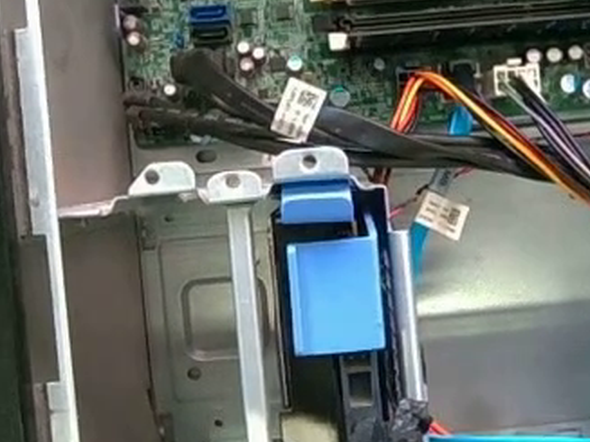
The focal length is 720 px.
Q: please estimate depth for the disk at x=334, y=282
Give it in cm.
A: 16.4 cm.
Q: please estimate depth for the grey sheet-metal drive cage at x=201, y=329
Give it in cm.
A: 32.4 cm.
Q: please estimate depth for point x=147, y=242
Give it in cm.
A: 32.2 cm.
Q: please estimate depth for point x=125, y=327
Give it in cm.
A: 28.8 cm.
